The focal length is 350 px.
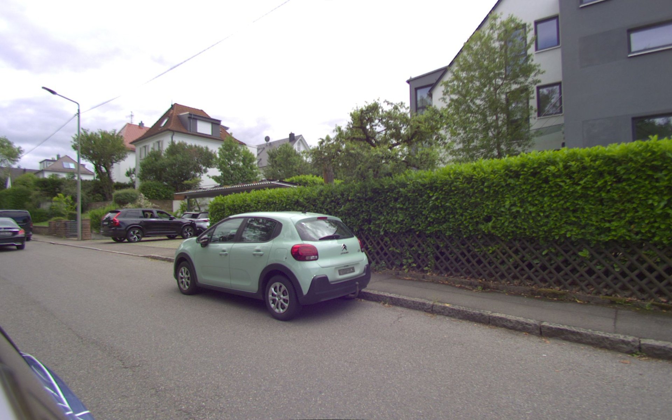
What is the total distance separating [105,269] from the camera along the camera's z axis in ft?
32.1

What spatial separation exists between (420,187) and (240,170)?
969 inches

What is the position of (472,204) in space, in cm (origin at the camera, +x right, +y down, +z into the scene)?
(260, -8, 643)

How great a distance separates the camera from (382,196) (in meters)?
7.75

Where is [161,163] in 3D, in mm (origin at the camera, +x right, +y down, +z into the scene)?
(-13989, -3642, 28874)

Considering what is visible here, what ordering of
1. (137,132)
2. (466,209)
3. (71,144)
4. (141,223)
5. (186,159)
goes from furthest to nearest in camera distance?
(137,132)
(71,144)
(186,159)
(141,223)
(466,209)

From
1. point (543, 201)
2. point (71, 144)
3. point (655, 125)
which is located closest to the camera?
point (543, 201)

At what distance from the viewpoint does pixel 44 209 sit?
35238mm

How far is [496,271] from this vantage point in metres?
6.06

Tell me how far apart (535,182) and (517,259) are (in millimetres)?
1297

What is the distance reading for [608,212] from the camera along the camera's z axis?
512cm

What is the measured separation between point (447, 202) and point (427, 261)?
3.93 ft

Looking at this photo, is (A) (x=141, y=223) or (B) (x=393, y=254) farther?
(A) (x=141, y=223)

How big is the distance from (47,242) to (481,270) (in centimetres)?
2473

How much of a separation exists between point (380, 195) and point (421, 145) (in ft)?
6.79

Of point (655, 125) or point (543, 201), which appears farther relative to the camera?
point (655, 125)

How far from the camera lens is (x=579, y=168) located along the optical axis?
5.37 m

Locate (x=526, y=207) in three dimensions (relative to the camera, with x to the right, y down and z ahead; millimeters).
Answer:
(3281, -28, 5845)

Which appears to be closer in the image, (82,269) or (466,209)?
(466,209)

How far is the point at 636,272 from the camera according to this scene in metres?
4.91

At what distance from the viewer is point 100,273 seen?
29.8ft

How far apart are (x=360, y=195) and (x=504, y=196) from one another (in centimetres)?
312

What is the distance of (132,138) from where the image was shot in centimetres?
4675
